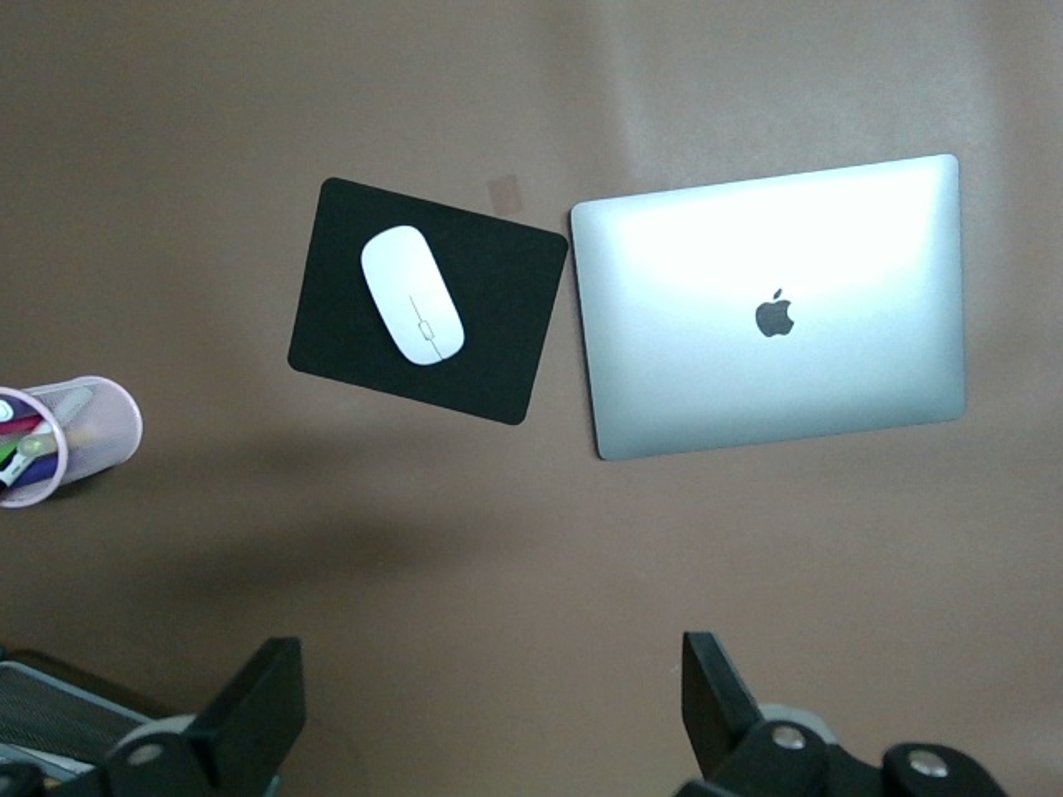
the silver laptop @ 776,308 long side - 30 cm.
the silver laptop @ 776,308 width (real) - 21 cm.
